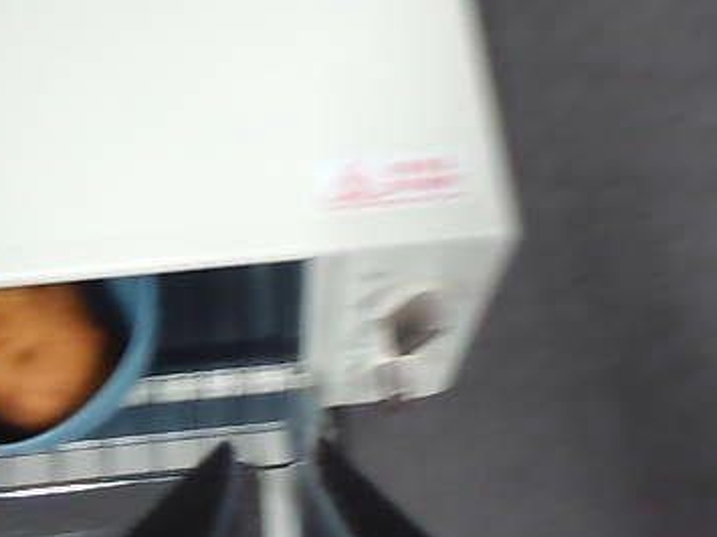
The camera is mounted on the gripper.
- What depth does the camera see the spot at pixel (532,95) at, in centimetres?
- The depth is 62 cm.
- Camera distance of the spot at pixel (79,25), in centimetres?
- About 36 cm from the camera.
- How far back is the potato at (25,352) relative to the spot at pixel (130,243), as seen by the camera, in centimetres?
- Approximately 5 cm.
